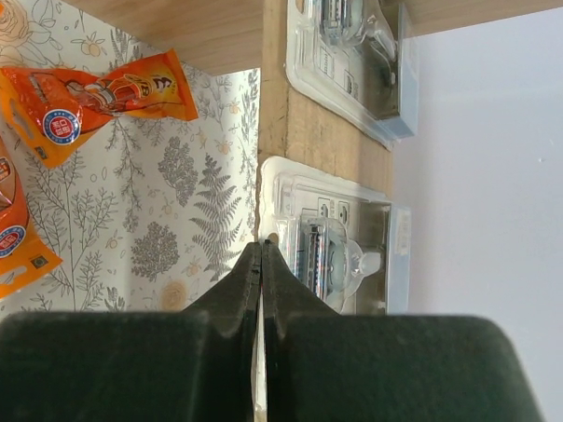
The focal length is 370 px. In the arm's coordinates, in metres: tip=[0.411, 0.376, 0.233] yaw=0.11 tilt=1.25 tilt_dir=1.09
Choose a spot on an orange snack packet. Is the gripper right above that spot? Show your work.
Orange snack packet: at (56, 107)
Spot straight below the gripper: (23, 234)
Gap right in the picture ≈ 0.016 m
Gap up in the picture ≈ 0.090 m
Picture right, in the arm's axes = (cos(yaw), sin(yaw)) = (cos(0.11), sin(0.11)) = (0.994, 0.110)
Picture up, in the arm's axes = (-sin(yaw), cos(yaw)) = (-0.110, 0.994)
Move = gap right × picture right + gap up × picture up = 0.016 × (0.994, 0.110) + 0.090 × (-0.110, 0.994) = (0.006, 0.091) m
Goal = tip + move = (0.411, 0.376) + (0.006, 0.091) = (0.417, 0.467) m
Length of the move = √(0.006² + 0.091²) = 0.091 m
Lined up (within 0.02 m)? 0.091 ≥ 0.02, so no
